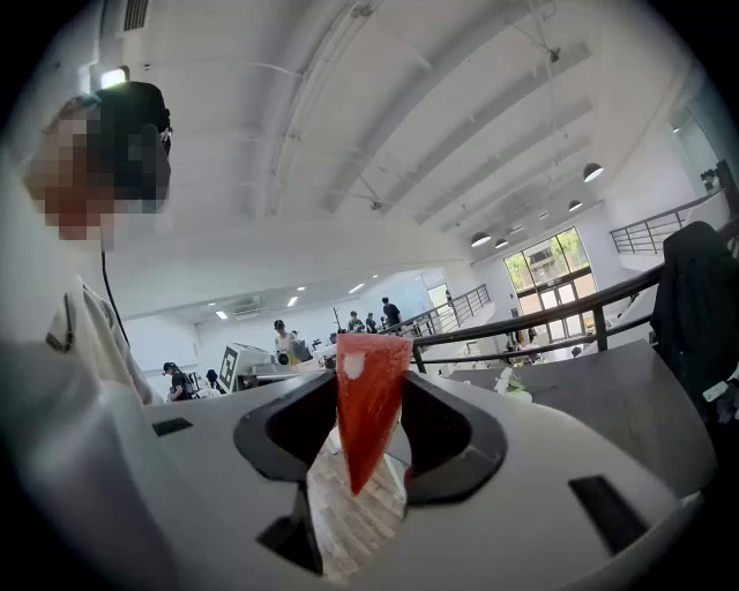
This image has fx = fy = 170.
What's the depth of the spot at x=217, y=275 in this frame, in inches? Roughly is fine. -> 78 in, roughly.
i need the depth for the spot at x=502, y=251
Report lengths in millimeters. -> Close to 5802 mm.
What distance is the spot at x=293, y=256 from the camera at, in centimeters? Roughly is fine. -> It's 268 cm away.
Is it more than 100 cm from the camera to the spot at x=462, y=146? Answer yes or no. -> Yes.
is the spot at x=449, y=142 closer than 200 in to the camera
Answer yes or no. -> Yes.
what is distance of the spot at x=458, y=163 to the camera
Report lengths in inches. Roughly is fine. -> 113 in or so.
